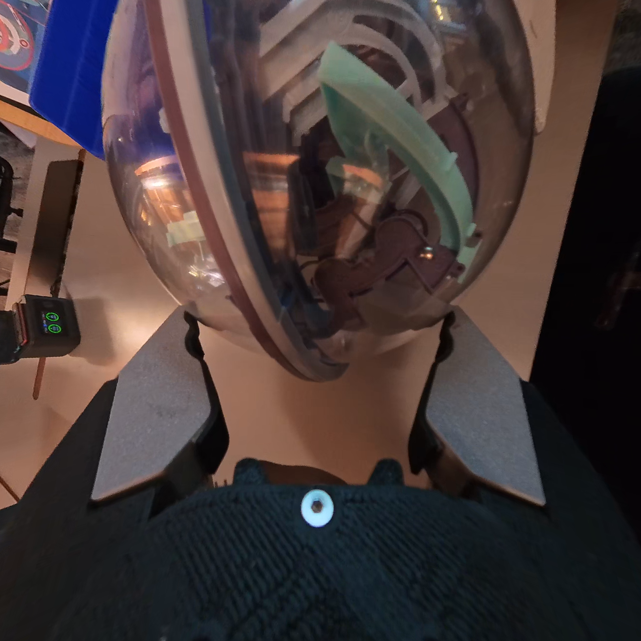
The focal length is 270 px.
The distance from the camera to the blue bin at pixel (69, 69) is 0.26 m.
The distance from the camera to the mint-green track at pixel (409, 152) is 0.06 m.
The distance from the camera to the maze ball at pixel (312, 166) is 0.06 m.
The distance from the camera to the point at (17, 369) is 0.45 m.
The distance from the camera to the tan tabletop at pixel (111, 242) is 0.36 m.
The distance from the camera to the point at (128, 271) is 0.34 m.
